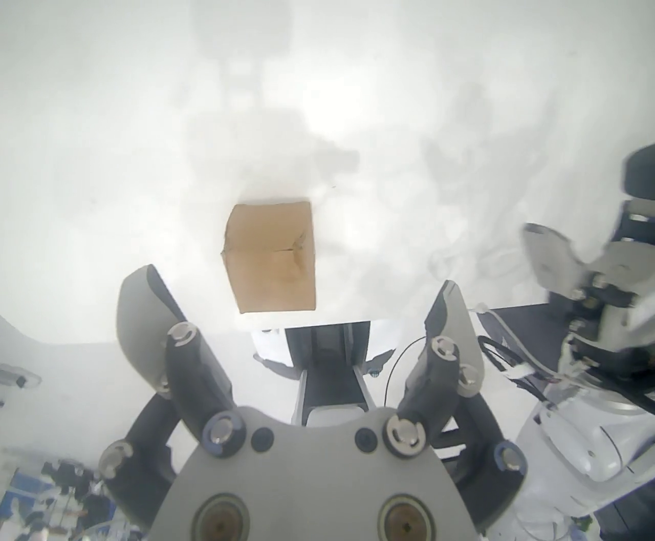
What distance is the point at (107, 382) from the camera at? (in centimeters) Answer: 179.4 centimeters.
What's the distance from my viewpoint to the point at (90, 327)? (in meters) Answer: 0.381 meters.
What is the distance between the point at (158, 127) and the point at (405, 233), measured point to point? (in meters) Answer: 0.274 meters.
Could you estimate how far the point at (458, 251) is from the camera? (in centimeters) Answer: 31.5 centimeters.
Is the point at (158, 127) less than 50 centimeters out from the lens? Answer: Yes.
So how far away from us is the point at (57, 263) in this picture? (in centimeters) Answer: 29.9 centimeters.
